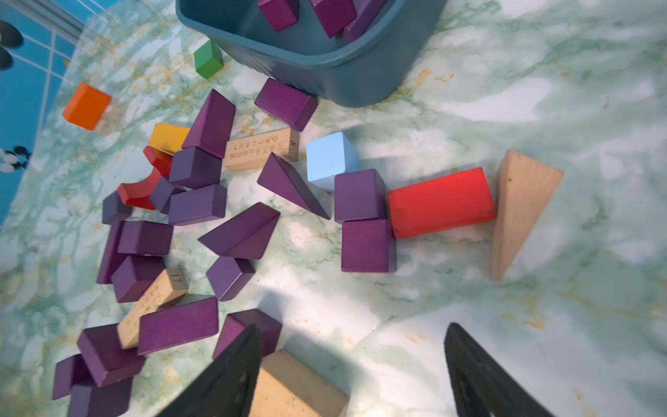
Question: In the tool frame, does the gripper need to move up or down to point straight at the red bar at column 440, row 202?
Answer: Go up.

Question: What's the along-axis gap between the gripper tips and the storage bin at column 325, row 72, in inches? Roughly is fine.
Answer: Looks like 4 inches.

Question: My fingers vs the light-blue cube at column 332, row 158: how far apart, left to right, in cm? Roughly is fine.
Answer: Should be 1 centimetre to the left.

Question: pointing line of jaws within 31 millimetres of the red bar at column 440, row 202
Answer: no

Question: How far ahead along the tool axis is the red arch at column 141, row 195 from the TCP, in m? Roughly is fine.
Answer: Something like 0.16 metres.

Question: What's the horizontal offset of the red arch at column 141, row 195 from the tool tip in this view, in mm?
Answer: Best guess: 223 millimetres to the left.

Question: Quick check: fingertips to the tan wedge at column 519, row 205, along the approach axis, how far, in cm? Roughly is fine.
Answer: 4 centimetres or so.

